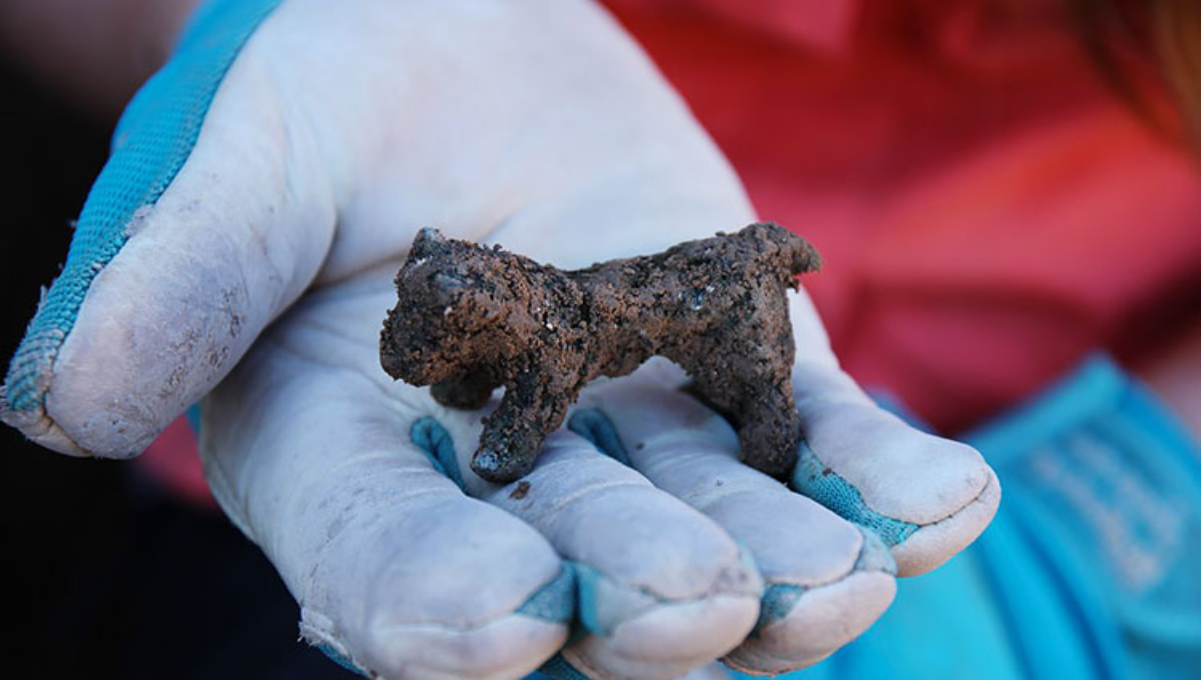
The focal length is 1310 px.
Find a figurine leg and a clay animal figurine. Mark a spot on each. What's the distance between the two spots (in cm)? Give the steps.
Figurine leg: at (519, 431), depth ~ 18.5 cm
Clay animal figurine: at (601, 335), depth ~ 19.3 cm
Difference across the image ~ 1.8 cm
Depth difference = 19.3 - 18.5 = 0.8 cm
Total distance = sqrt(difference across the image**2 + depth difference**2) = sqrt(1.8**2 + 0.8**2) = 2.0 cm
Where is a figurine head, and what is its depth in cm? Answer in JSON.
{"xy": [442, 311], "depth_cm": 17.5}
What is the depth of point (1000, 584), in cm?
25.3
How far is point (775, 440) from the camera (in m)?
0.193
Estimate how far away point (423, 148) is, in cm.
21.5
